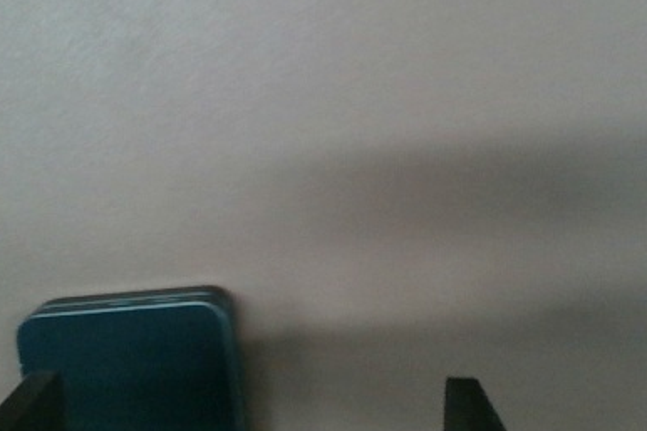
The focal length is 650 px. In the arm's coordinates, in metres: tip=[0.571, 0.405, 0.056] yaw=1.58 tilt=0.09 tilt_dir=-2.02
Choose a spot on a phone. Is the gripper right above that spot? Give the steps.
Phone: at (141, 421)
Going straight down, the gripper lands at: (283, 316)
Error right in the image ≈ -0.046 m
Error up in the image ≈ -0.032 m
Image right, in the arm's axes = (cos(yaw), sin(yaw)) = (cos(1.58), sin(1.58)) = (-0.009, 1.000)
Image up, in the arm's axes = (-sin(yaw), cos(yaw)) = (-1.000, -0.009)
Move = error right × image right + error up × image up = -0.046 × (-0.009, 1.000) + (-0.032) × (-1.000, -0.009) = (0.032, -0.046) m
New position = tip + move = (0.571, 0.405) + (0.032, -0.046) = (0.603, 0.359) m
Distance to move = √(0.032² + (-0.046)²) = 0.056 m
Lined up (within 0.02 m)? 0.056 ≥ 0.02, so no
